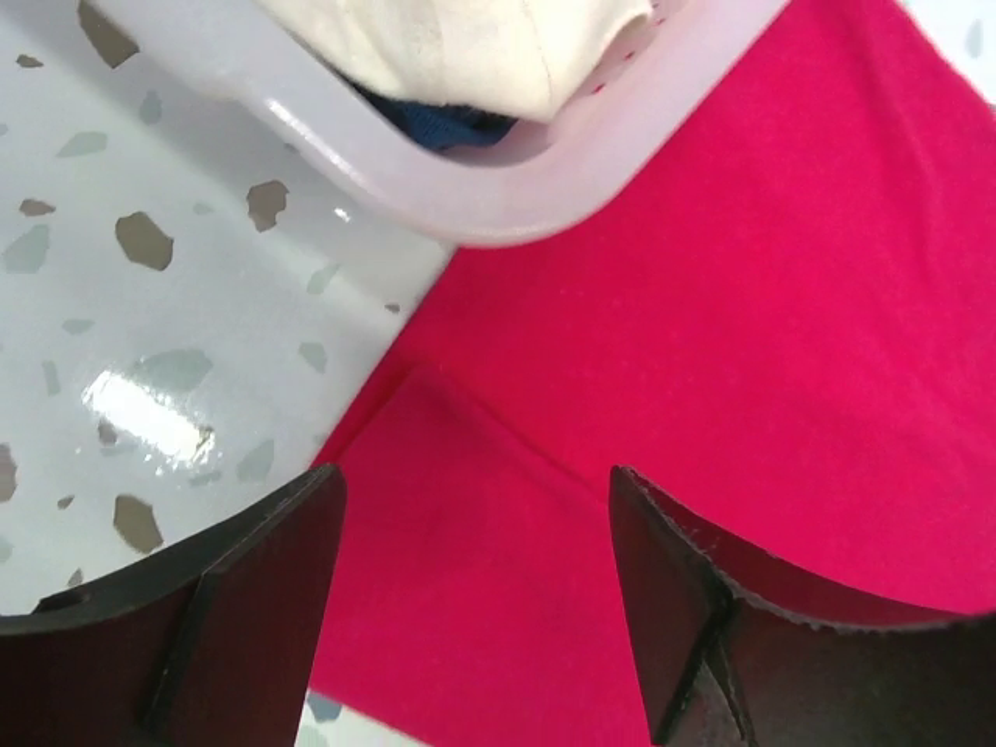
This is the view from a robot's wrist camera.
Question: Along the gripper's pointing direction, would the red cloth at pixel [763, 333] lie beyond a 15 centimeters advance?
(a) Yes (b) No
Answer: b

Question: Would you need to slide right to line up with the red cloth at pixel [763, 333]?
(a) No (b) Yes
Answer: b

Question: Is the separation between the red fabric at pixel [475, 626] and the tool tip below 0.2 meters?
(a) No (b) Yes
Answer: b

